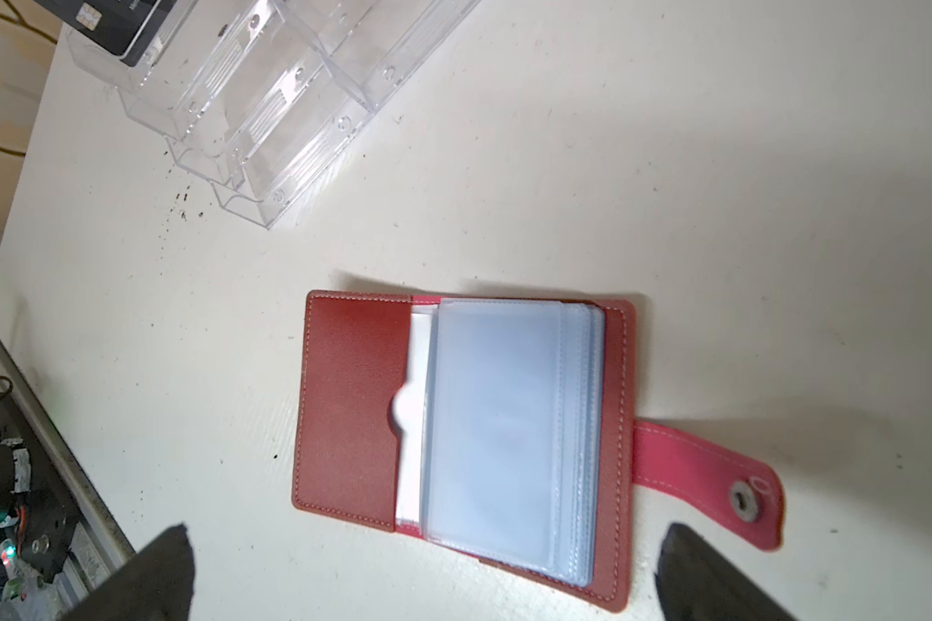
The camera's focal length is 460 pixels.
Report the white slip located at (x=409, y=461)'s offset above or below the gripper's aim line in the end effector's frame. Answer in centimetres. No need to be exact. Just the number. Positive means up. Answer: -7
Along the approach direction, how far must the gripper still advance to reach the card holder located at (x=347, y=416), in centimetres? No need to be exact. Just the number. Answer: 11
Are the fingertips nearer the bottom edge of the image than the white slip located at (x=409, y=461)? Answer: yes
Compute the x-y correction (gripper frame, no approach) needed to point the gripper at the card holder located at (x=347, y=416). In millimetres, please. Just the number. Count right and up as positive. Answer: [-35, -60]
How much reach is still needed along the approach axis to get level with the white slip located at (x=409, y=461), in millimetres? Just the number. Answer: 90
